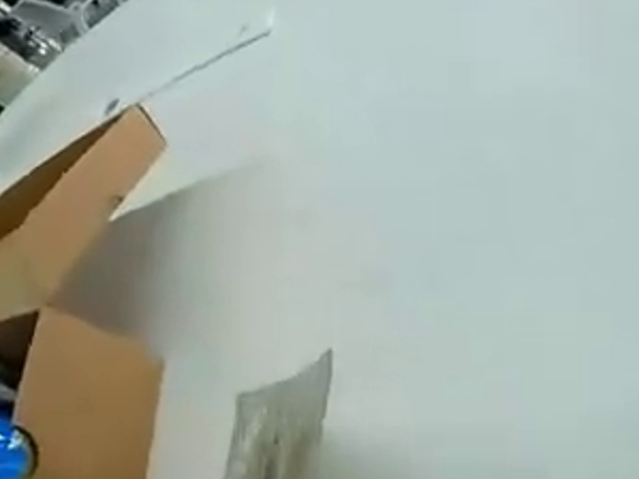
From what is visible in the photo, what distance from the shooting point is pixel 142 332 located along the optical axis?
284mm

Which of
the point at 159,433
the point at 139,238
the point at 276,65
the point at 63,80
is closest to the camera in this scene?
the point at 159,433

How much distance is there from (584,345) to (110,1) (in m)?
3.304

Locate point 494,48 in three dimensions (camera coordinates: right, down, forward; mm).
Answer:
(124, -139, 279)

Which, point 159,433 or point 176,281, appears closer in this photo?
point 159,433

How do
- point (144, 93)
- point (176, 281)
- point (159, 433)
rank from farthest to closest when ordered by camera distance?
point (144, 93)
point (176, 281)
point (159, 433)

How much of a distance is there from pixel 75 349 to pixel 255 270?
11.3 cm

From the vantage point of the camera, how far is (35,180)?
344 mm

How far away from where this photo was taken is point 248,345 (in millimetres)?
238

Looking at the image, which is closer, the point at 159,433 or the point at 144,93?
the point at 159,433

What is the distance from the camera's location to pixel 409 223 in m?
0.234

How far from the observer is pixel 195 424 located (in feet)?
0.736

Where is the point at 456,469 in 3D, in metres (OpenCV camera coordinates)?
(0.059, 0.088, 0.159)

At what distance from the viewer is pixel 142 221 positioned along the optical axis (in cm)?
35.5

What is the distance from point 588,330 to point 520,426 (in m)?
0.051

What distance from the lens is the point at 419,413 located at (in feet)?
0.586

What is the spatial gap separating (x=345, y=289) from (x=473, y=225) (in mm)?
74

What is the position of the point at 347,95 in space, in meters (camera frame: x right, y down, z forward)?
(0.023, -0.105, 0.316)

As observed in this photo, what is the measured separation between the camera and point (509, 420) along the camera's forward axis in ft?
0.528

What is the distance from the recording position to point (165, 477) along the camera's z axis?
21.1 centimetres

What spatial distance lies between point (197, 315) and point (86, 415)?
0.095 m

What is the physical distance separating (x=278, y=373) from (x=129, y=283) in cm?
16.3
